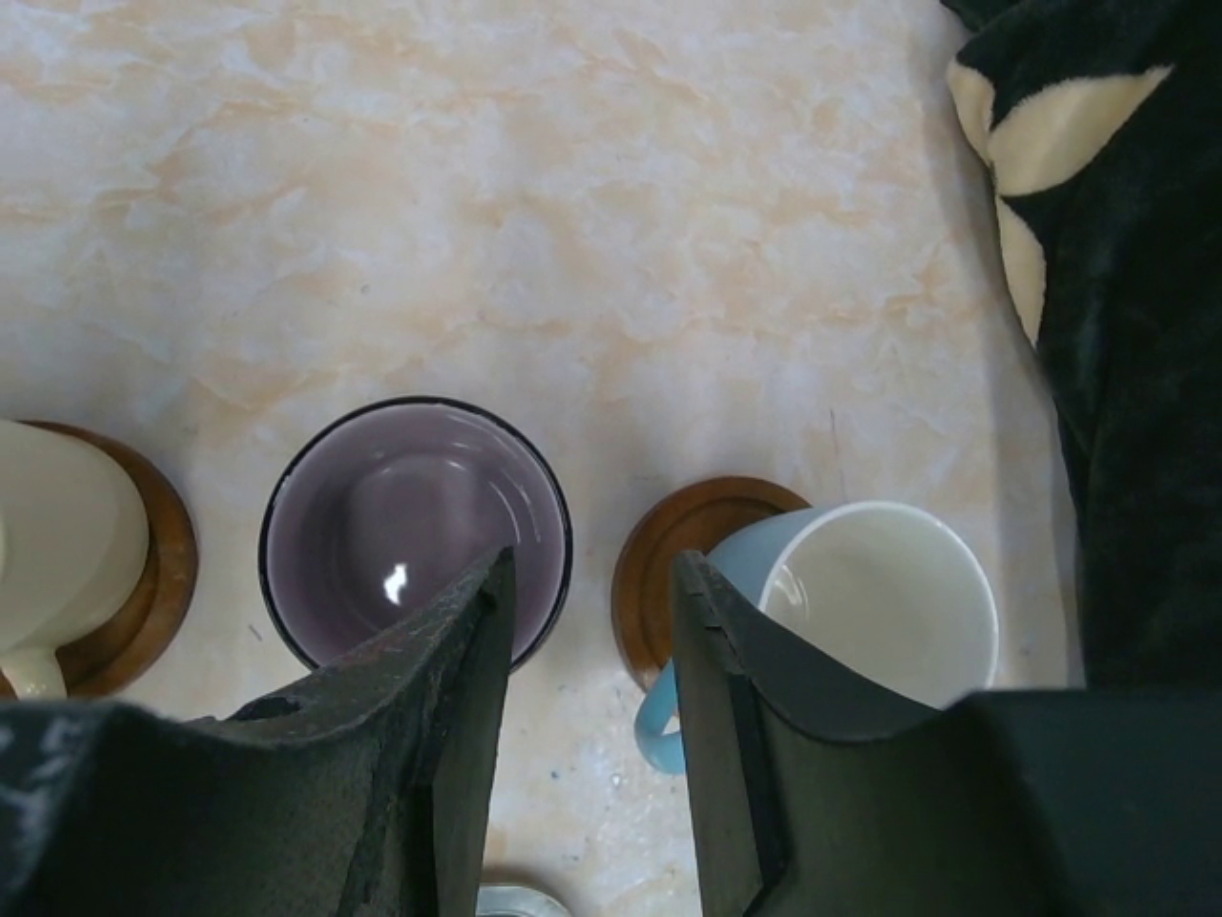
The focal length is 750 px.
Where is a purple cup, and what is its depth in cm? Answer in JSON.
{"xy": [409, 488], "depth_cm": 29.4}
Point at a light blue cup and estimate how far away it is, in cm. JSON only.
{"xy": [902, 610], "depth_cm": 26.6}
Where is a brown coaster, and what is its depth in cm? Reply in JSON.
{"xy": [701, 514], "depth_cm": 32.2}
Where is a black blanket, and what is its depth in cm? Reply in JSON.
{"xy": [1089, 100], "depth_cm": 31.6}
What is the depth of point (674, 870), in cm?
31.3
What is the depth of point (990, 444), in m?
0.373
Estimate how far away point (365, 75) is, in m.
0.324
